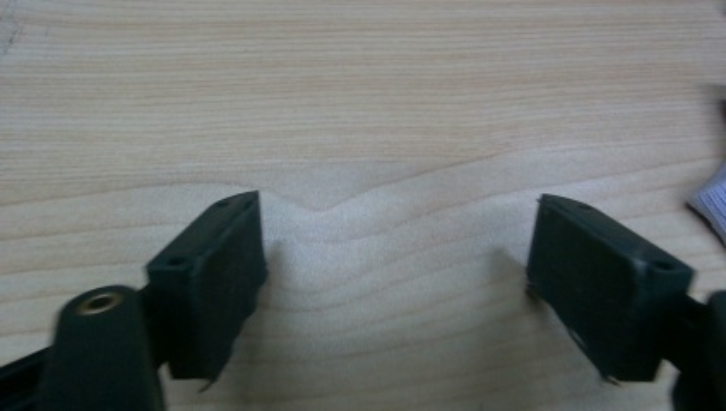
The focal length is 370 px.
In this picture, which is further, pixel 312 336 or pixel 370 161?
pixel 370 161

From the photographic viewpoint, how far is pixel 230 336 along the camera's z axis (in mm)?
71

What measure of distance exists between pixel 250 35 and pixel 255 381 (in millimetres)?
123

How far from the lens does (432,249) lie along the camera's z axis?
0.344ft

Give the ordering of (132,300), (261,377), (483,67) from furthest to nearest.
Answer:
1. (483,67)
2. (261,377)
3. (132,300)

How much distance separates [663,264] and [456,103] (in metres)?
0.083

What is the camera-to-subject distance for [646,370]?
0.063m

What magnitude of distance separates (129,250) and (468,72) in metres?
0.125

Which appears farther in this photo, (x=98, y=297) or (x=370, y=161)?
(x=370, y=161)

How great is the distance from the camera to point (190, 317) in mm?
61

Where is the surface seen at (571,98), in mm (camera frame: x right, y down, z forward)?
(73, -38, 131)

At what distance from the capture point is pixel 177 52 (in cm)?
14.0

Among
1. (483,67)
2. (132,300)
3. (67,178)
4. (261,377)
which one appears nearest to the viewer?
(132,300)

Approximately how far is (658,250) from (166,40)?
0.166m

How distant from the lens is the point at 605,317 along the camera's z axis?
67 millimetres

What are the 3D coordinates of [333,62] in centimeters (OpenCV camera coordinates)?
(-1.1, -5.3, 13.8)

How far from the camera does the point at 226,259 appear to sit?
0.232ft

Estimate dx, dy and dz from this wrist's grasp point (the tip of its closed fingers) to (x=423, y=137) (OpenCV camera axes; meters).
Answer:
(0.010, -0.030, 0.009)

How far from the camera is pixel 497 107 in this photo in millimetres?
128

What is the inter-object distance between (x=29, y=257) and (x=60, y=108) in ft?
0.181

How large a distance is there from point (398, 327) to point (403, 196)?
0.126 feet

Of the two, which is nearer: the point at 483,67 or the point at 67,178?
the point at 67,178

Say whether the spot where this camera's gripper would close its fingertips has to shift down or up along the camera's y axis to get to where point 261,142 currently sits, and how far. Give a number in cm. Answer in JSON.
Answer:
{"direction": "up", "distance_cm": 2.8}

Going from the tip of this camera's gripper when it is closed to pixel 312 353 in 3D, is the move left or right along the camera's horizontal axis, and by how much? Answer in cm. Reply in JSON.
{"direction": "left", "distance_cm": 2.2}

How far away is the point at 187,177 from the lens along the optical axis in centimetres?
11.5

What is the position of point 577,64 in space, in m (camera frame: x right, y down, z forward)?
(0.080, -0.053, 0.138)

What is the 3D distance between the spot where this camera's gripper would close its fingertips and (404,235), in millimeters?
7
